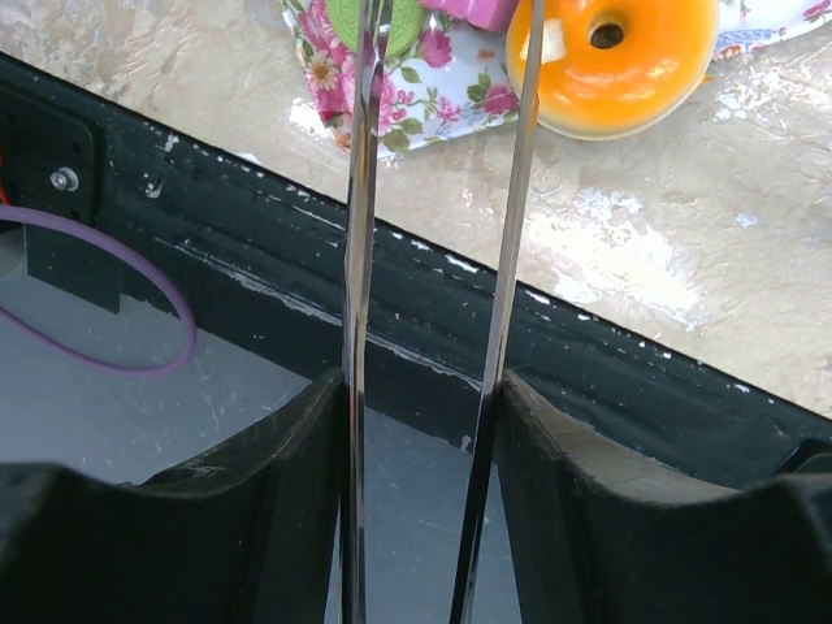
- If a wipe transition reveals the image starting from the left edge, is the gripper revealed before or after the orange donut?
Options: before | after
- before
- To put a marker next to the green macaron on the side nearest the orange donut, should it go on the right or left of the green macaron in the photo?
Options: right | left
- right
